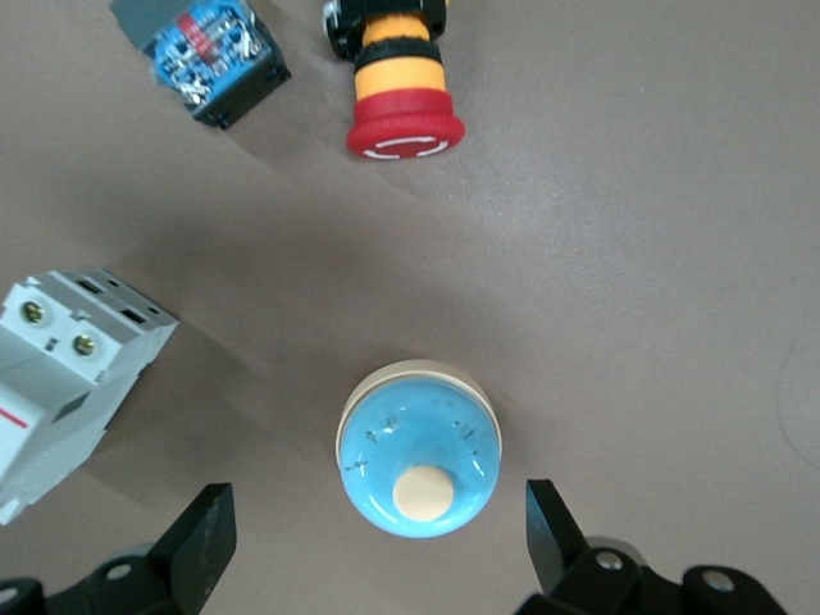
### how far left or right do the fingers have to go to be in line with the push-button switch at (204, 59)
5.1cm left

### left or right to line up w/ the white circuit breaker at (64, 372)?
left

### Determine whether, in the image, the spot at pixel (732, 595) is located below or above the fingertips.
below

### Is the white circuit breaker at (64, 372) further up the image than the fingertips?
yes

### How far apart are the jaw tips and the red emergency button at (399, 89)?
12.6cm

